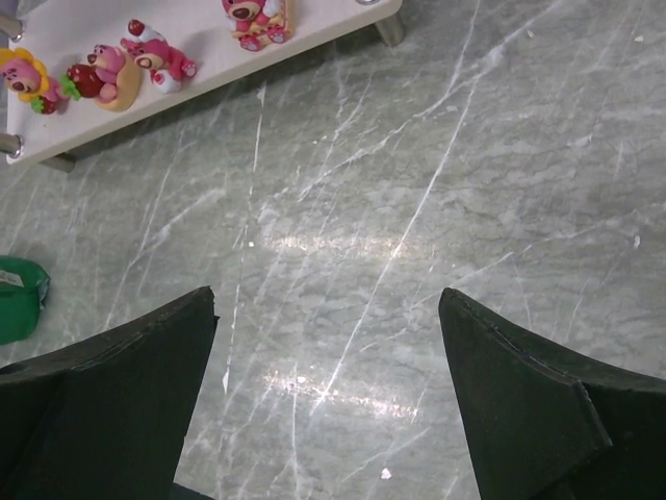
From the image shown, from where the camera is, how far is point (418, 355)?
1.115ft

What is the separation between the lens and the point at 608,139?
304 millimetres

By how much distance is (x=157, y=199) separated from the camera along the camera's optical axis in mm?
480

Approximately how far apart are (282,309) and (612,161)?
30.2 cm

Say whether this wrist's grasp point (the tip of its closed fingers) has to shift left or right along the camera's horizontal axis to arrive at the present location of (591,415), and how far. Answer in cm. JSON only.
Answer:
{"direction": "right", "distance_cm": 4.1}

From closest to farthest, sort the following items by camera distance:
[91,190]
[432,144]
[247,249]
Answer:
[432,144] → [247,249] → [91,190]

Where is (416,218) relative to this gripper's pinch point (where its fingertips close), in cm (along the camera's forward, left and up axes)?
(20.5, -7.1, 4.4)

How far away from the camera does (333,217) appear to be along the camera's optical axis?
38.6 centimetres

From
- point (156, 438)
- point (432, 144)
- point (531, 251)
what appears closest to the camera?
point (156, 438)

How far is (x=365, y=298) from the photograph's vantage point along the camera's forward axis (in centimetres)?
36.4

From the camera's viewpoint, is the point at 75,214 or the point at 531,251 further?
the point at 75,214

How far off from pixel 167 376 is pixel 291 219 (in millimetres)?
300

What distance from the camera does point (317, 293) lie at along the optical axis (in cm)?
38.3

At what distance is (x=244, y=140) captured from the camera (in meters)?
0.44

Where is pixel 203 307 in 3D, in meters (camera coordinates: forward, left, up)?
(0.137, 0.046, -0.020)

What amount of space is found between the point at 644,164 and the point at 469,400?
0.28 meters

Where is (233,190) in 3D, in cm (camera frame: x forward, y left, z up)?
(43.7, 11.5, 6.1)

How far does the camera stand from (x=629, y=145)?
0.30m

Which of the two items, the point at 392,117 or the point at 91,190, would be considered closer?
the point at 392,117

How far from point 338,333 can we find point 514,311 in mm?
150

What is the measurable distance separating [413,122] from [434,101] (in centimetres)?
2.5

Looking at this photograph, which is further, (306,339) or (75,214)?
(75,214)

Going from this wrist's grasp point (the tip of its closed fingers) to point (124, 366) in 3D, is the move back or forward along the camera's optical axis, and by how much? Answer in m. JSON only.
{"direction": "back", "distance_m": 0.061}

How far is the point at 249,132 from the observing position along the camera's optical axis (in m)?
0.44

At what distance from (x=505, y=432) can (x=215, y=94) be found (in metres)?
0.47

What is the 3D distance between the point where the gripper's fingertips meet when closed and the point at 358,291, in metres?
0.22

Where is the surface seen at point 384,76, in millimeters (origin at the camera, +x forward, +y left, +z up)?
(383, -41, 161)
